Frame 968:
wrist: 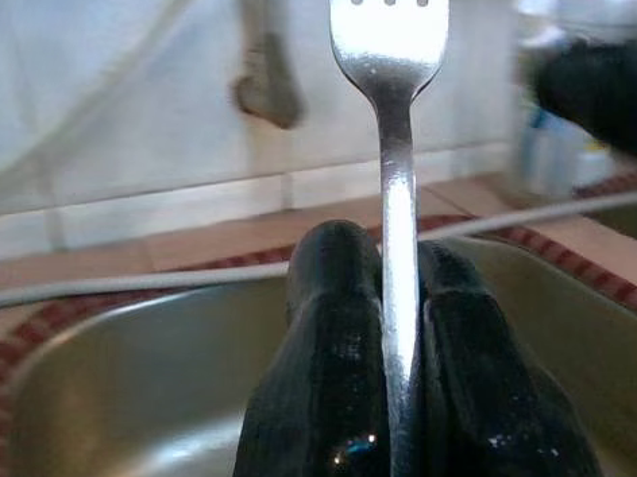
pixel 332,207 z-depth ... 50.3 centimetres
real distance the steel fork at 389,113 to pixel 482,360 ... 5.8 centimetres
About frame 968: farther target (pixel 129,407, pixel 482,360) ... Pixel 129,407
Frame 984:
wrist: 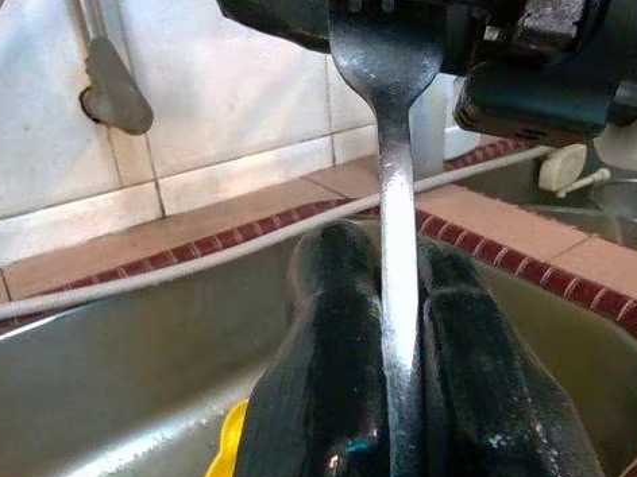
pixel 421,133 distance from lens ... 49.4 centimetres
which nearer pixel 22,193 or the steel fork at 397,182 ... The steel fork at 397,182
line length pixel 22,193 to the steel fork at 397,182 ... 40.5 centimetres
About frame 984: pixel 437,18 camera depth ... 11.0 centimetres
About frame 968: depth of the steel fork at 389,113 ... 10.6 centimetres
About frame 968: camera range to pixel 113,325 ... 37.0 centimetres
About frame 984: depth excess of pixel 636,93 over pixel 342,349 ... 3.5 centimetres
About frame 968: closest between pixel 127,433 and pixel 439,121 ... Pixel 127,433
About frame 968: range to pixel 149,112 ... 41.2 centimetres
